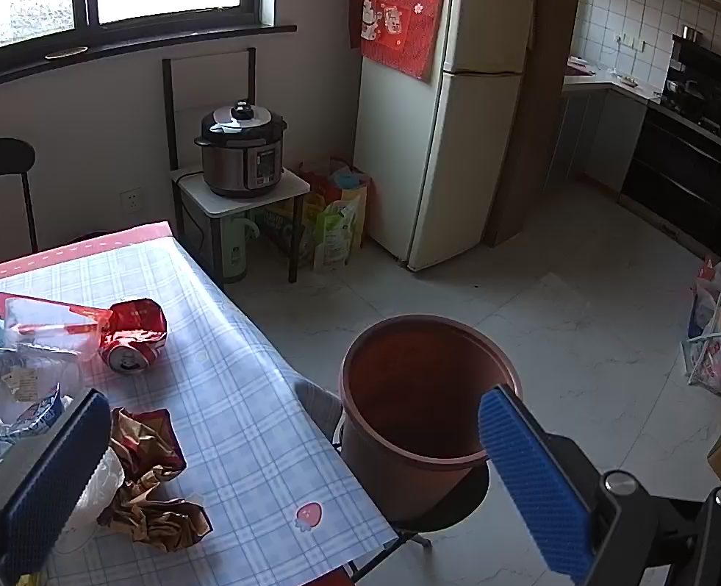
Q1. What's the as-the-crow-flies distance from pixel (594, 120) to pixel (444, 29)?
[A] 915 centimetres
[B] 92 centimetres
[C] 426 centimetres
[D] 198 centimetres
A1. [D] 198 centimetres

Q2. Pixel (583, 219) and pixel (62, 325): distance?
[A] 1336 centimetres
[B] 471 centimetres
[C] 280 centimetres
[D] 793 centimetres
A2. [C] 280 centimetres

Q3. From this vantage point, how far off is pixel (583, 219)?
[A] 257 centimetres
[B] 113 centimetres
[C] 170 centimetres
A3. [A] 257 centimetres

